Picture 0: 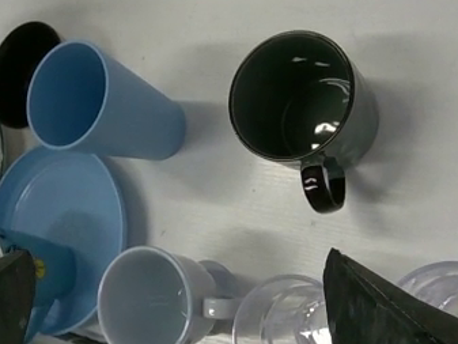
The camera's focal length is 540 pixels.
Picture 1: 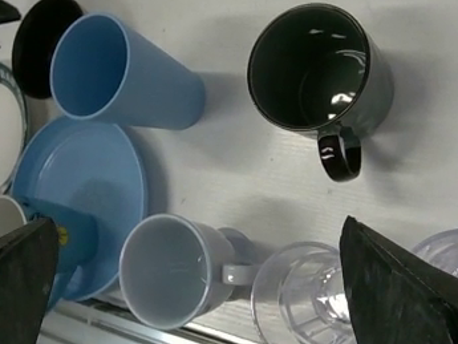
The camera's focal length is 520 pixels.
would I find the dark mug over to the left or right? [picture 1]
right
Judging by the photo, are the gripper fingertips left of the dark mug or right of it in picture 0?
left
